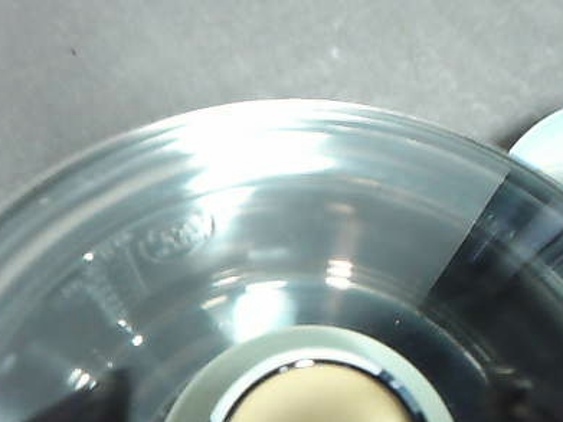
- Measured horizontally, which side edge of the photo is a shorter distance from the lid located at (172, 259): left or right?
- left
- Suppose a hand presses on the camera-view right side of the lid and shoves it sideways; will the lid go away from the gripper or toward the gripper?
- away from the gripper
